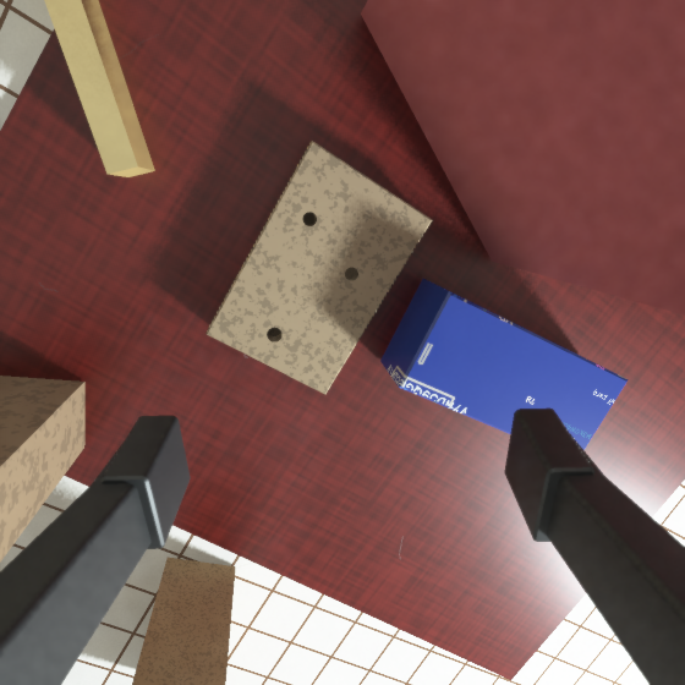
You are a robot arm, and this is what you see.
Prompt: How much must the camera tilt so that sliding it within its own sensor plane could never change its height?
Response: 18 degrees.

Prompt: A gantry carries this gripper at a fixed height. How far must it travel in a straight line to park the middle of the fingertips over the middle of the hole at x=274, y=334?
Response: 0.020m.

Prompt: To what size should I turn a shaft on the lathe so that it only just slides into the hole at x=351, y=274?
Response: 0.004m.

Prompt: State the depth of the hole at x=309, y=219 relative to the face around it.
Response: 0.008m.

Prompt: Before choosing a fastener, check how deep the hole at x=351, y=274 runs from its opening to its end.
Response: 0.004m.

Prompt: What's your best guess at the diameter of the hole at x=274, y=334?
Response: 0.005m.

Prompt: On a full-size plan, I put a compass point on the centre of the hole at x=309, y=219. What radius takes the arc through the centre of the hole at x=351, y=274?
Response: 0.022m.

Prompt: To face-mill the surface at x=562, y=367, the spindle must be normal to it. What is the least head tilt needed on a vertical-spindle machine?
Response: 0 degrees.

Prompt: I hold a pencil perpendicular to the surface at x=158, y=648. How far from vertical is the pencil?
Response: 90 degrees.

